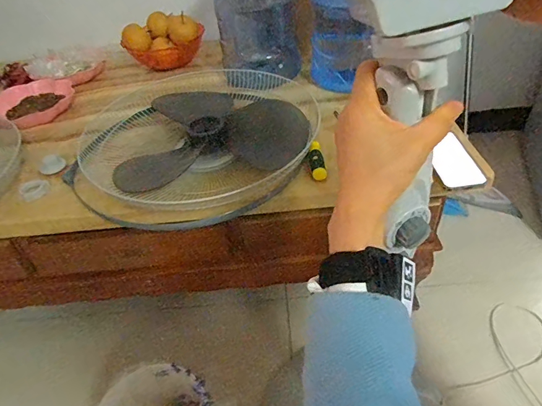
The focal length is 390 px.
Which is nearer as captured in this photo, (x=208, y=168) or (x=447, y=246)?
(x=208, y=168)

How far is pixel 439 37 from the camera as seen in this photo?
0.244 metres

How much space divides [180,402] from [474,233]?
913mm

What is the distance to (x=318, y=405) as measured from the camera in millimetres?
241

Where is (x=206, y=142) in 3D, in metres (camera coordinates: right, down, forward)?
(-0.120, -0.113, 0.730)

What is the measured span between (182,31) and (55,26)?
0.841 metres

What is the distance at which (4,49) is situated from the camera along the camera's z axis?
1.476 metres

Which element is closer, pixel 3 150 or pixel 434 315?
pixel 3 150

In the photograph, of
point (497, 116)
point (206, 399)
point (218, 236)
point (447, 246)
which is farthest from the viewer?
point (497, 116)

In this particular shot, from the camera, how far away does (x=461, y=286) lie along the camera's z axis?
3.364ft

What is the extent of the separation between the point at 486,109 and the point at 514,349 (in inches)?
31.88

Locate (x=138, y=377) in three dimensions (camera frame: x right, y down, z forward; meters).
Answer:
(-0.267, 0.352, 0.785)

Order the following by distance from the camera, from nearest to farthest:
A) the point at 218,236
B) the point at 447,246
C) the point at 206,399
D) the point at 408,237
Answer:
the point at 408,237 → the point at 206,399 → the point at 218,236 → the point at 447,246

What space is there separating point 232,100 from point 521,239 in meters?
0.901

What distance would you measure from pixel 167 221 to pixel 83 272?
310mm

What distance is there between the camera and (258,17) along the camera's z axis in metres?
0.883

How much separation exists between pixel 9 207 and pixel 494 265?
3.753ft

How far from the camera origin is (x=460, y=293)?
1.008m

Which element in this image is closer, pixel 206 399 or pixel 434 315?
pixel 206 399

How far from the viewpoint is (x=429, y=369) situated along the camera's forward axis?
854 millimetres

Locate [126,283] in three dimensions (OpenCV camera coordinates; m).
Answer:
(-0.322, 0.180, 0.866)

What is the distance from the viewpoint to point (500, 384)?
84.8cm

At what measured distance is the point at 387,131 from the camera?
0.285m
